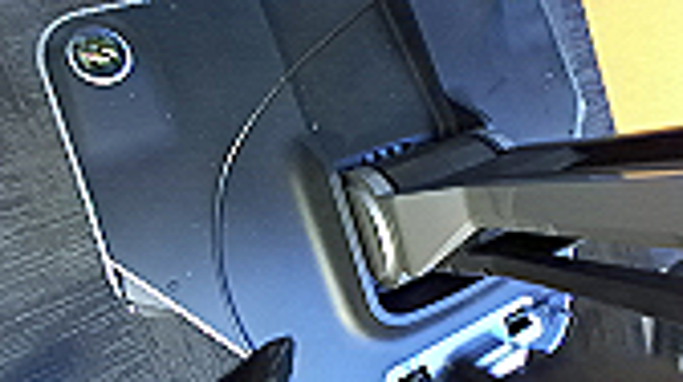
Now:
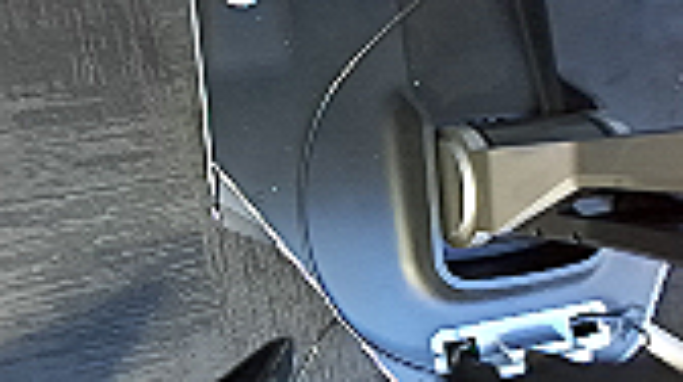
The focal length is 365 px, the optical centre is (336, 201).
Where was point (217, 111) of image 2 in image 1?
[103, 205]
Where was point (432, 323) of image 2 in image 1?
[382, 362]
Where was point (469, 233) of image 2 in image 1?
[395, 274]
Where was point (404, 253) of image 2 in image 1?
[339, 304]
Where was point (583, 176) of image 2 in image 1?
[479, 219]
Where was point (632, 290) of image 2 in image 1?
hidden
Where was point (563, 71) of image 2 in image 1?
[448, 91]
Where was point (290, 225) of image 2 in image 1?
[215, 306]
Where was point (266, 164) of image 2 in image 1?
[173, 248]
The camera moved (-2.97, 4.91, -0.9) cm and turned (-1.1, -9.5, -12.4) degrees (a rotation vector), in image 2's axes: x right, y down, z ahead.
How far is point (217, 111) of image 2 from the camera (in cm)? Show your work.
Same point in image 1: (103, 205)
Lens distortion: small
With the camera's turn undone = (103, 205) rotated by (1.1, 9.5, 12.4) degrees = (185, 158)
Disparity in y = 158 − 111 = 47 px
Pixels from centre = 158 − 201 = -43 px
Depth = (focal length × move down − pixels from centre × move ahead) ÷ disparity = (365 × 4.91 − (-43) × (-0.9)) ÷ 47 = (1792.15 − 38.7) ÷ 47 = 1753.45 ÷ 47 = 37.3 cm
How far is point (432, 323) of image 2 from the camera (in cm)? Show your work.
Same point in image 1: (382, 362)
Lens distortion: small
With the camera's turn undone = (382, 362) rotated by (1.1, 9.5, 12.4) degrees = (408, 371)
Disparity in y = 371 − 323 = 48 px
Pixels from centre = 371 − 201 = 170 px
Depth = (focal length × move down − pixels from centre × move ahead) ÷ disparity = (365 × 4.91 − 170 × (-0.9)) ÷ 48 = (1792.15 − (-153)) ÷ 48 = 1945.15 ÷ 48 = 40.5 cm
